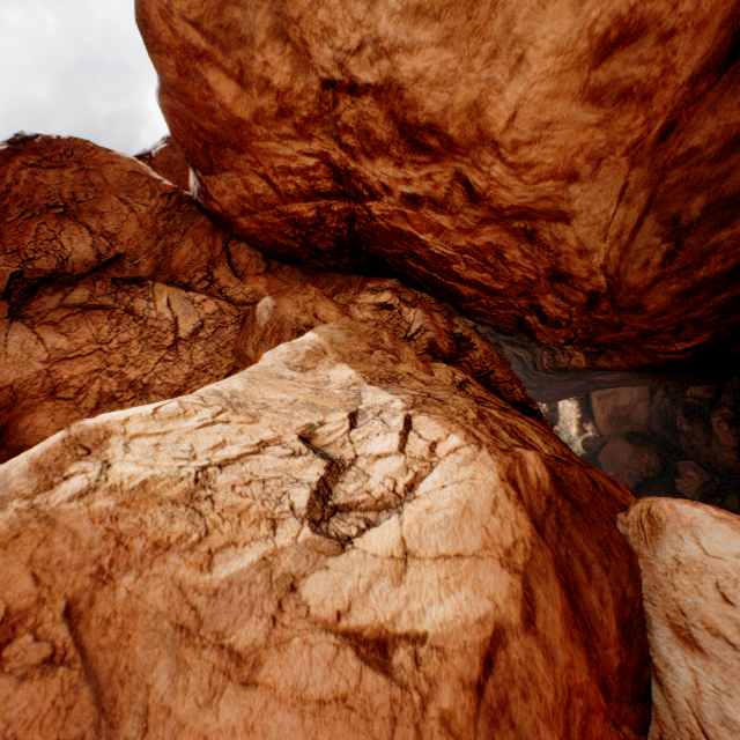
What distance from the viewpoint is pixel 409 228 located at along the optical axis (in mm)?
13578

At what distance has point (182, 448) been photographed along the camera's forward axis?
594 cm

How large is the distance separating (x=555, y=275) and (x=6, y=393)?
18579 mm

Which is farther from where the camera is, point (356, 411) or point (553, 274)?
point (553, 274)

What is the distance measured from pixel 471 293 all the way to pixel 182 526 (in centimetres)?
1342

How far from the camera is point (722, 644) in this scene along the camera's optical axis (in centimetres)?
472

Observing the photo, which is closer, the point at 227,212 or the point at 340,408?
the point at 340,408

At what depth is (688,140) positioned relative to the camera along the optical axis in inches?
364

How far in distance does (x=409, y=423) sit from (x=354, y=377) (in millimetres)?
2768

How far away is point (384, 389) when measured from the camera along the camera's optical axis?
316 inches

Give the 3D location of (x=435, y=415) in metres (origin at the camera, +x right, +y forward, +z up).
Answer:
(1.22, 6.93, -0.85)

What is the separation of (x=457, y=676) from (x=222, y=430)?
4.92m

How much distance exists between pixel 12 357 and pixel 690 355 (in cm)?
2378

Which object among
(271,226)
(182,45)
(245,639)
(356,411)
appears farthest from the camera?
(271,226)

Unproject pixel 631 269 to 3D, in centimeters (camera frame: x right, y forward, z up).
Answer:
(773, 1092, 295)

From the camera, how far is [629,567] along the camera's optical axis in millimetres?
5832

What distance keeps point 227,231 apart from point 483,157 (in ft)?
45.2

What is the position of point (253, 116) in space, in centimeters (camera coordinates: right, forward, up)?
(-373, 1188, 815)

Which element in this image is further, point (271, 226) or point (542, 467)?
point (271, 226)

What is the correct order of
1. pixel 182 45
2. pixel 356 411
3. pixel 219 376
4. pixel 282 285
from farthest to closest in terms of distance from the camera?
pixel 282 285 → pixel 219 376 → pixel 182 45 → pixel 356 411

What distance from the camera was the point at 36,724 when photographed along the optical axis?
3689 mm

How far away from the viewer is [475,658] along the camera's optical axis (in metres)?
4.41

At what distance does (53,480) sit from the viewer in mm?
4828
